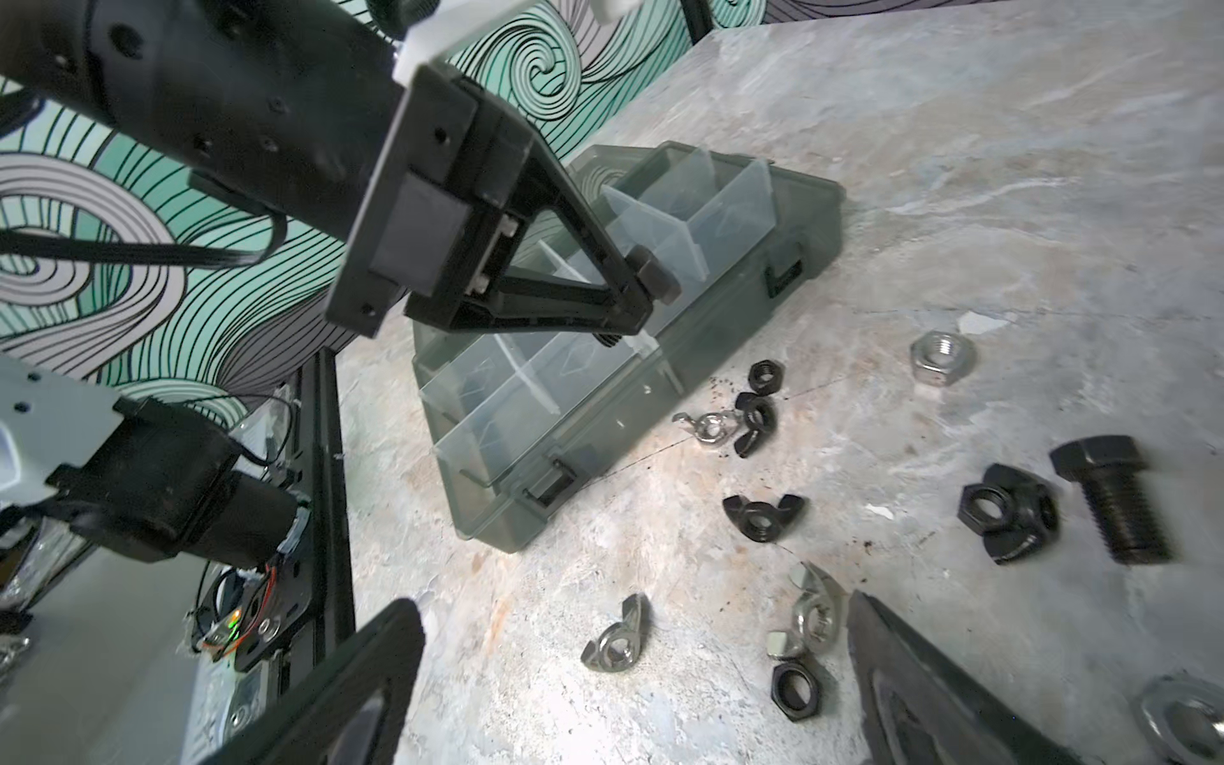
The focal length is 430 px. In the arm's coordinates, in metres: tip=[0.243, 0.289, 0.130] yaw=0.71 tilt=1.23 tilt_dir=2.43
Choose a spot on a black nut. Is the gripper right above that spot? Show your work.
Black nut: at (788, 699)
Going straight down, the gripper lands at: (743, 701)
Error right in the image: about 0.019 m
Error up in the image: about -0.001 m
Image right, in the arm's axes = (cos(yaw), sin(yaw)) = (cos(0.71), sin(0.71)) = (0.758, 0.652)
Image up, in the arm's axes = (-sin(yaw), cos(yaw)) = (-0.652, 0.758)
Move = error right * image right + error up * image up = 0.019 * (0.758, 0.652) + (-0.001) * (-0.652, 0.758) = (0.015, 0.012) m
New position = tip + move = (0.243, 0.289) + (0.015, 0.012) = (0.258, 0.301) m
Distance to move = sqrt(0.015^2 + 0.012^2) = 0.019 m
Lined up (within 0.02 m)? 0.019 < 0.02, so yes
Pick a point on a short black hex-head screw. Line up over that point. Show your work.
Short black hex-head screw: at (1103, 460)
Going straight down, the gripper lands at: (743, 701)
Error right in the image: about 0.148 m
Error up in the image: about 0.056 m
Image right, in the arm's axes = (cos(yaw), sin(yaw)) = (cos(0.71), sin(0.71)) = (0.758, 0.652)
Image up, in the arm's axes = (-sin(yaw), cos(yaw)) = (-0.652, 0.758)
Move = error right * image right + error up * image up = 0.148 * (0.758, 0.652) + 0.056 * (-0.652, 0.758) = (0.076, 0.139) m
New position = tip + move = (0.243, 0.289) + (0.076, 0.139) = (0.319, 0.428) m
Distance to move = sqrt(0.076^2 + 0.139^2) = 0.158 m
Lined up already (within 0.02 m)? 0.158 >= 0.02, so no
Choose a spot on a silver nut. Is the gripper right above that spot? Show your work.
Silver nut: at (941, 354)
Going straight down, the gripper lands at: (743, 701)
Error right in the image: about 0.129 m
Error up in the image: about 0.128 m
Image right, in the arm's axes = (cos(yaw), sin(yaw)) = (cos(0.71), sin(0.71)) = (0.758, 0.652)
Image up, in the arm's axes = (-sin(yaw), cos(yaw)) = (-0.652, 0.758)
Move = error right * image right + error up * image up = 0.129 * (0.758, 0.652) + 0.128 * (-0.652, 0.758) = (0.014, 0.181) m
New position = tip + move = (0.243, 0.289) + (0.014, 0.181) = (0.257, 0.470) m
Distance to move = sqrt(0.014^2 + 0.181^2) = 0.182 m
Lined up (within 0.02 m)? 0.182 >= 0.02, so no
